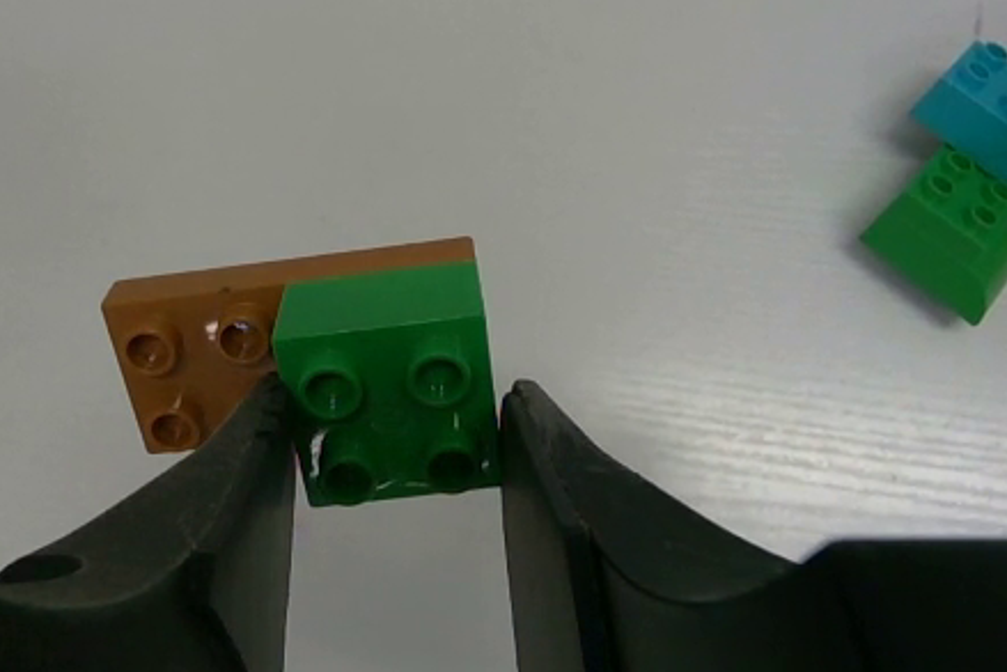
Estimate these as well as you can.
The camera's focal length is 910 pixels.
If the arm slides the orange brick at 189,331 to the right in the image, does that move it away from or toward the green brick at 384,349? toward
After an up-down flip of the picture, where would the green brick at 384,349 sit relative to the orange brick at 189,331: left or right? right
